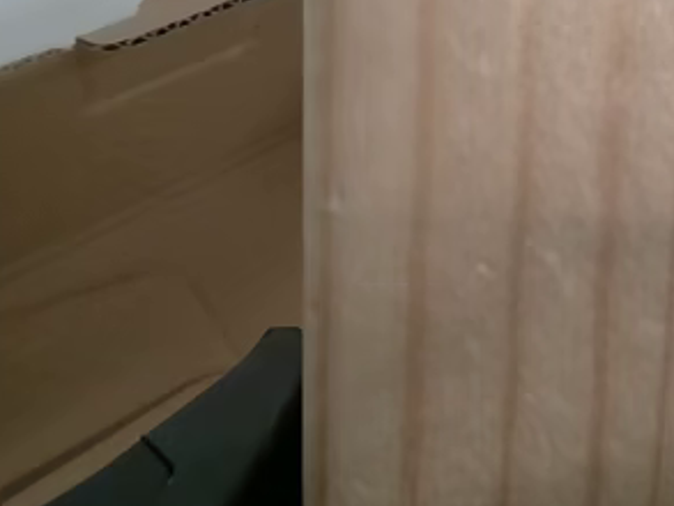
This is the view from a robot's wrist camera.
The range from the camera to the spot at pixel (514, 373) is 0.067 m.
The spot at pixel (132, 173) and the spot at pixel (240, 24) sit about 0.072 m from each other.
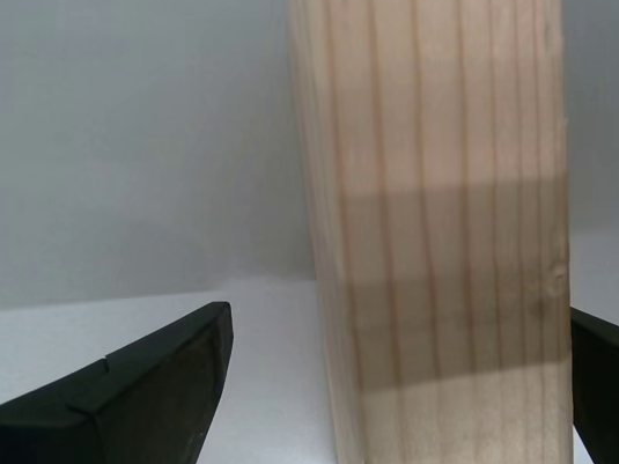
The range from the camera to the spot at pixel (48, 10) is 0.125 m.
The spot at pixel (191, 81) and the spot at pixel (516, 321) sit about 0.104 m from each other.
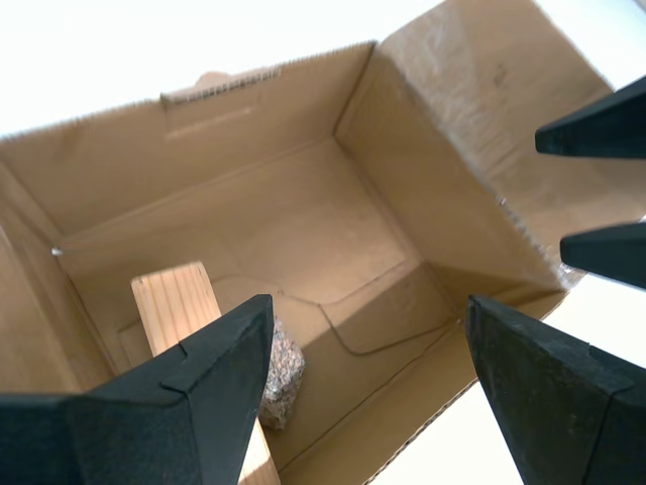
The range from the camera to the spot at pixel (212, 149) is 0.258 m.
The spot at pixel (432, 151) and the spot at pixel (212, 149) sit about 0.144 m from each other.
